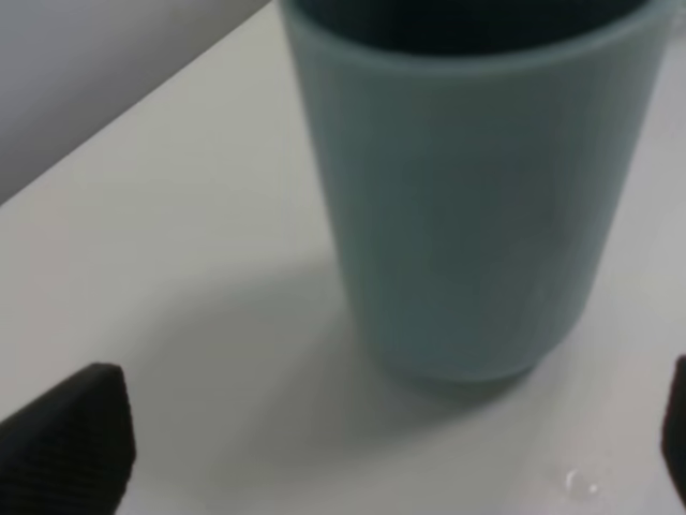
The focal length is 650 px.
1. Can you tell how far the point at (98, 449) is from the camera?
4.4 inches
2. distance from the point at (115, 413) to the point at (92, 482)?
0.5 inches
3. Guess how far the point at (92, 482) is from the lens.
4.4 inches
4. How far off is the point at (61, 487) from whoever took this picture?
4.0 inches
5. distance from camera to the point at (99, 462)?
4.4 inches
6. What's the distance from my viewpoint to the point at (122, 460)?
4.8 inches
